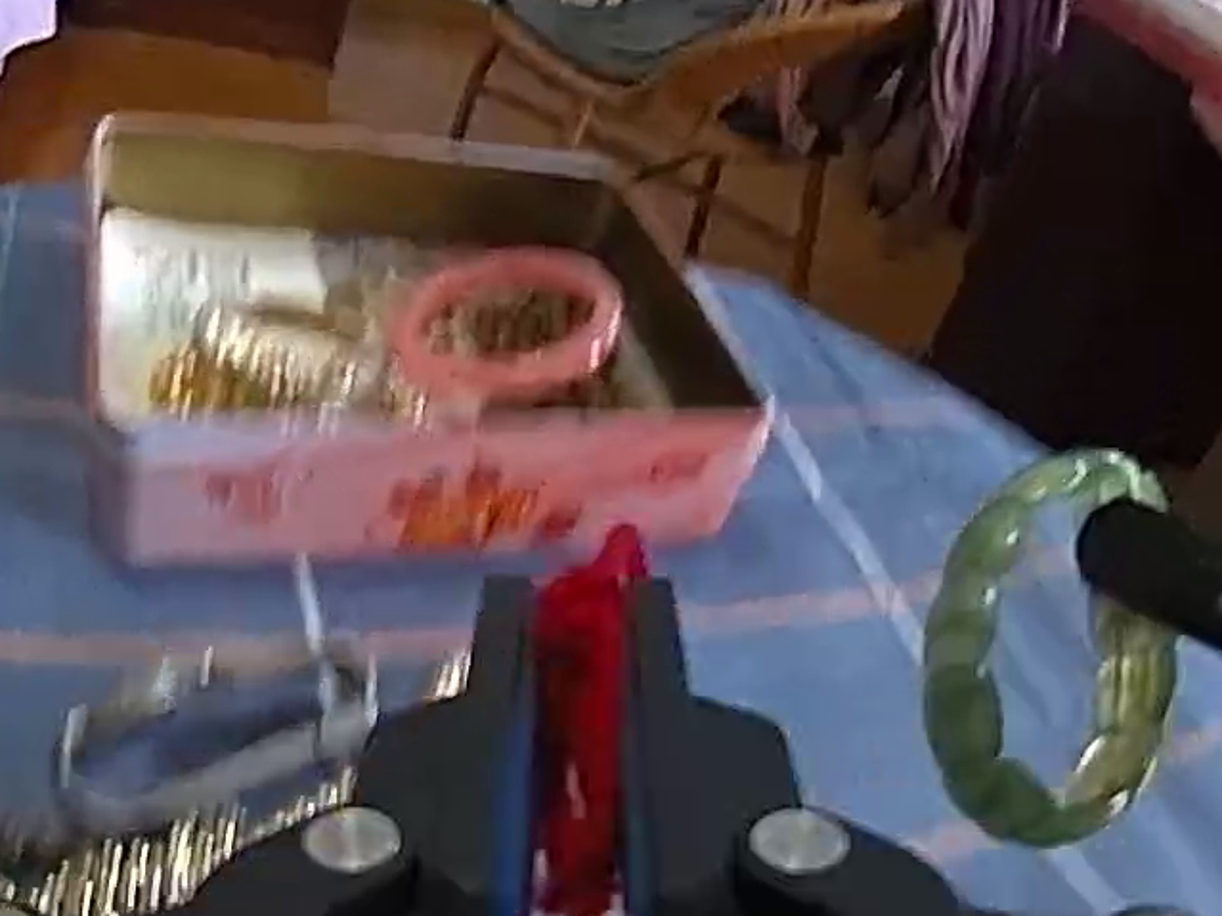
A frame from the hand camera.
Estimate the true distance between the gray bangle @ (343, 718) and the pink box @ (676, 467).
12.7 cm
